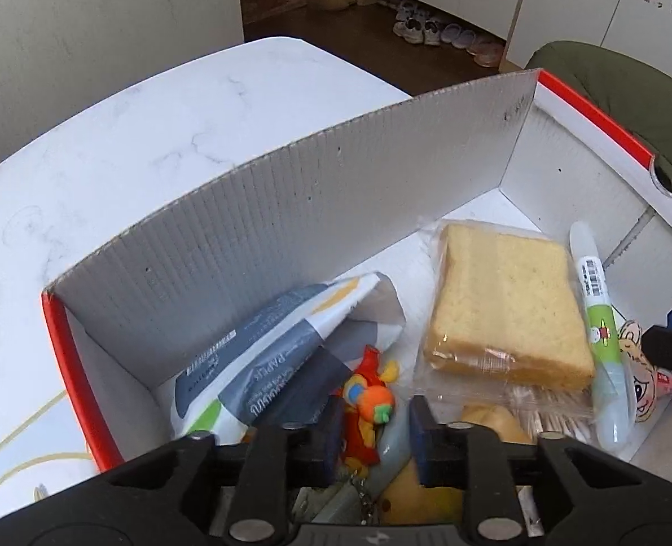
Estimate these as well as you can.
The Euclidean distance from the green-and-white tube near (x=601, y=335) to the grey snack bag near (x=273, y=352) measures 16.0cm.
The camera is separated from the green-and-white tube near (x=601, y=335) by 18.3cm.
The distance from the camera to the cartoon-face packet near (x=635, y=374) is 17.8cm.
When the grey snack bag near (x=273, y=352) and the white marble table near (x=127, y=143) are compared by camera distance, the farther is the white marble table.
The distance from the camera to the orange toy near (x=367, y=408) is 15.8cm.
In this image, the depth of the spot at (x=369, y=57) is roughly 182.8cm.
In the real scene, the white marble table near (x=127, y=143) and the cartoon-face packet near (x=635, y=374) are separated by 41.3cm, point to point.
